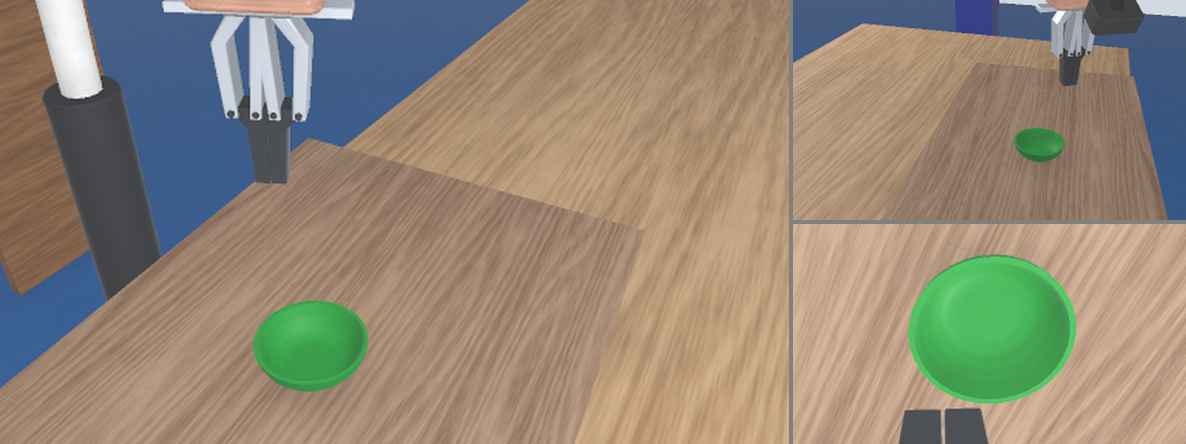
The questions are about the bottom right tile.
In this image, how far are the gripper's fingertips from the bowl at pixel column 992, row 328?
Distance is 5.9 in.

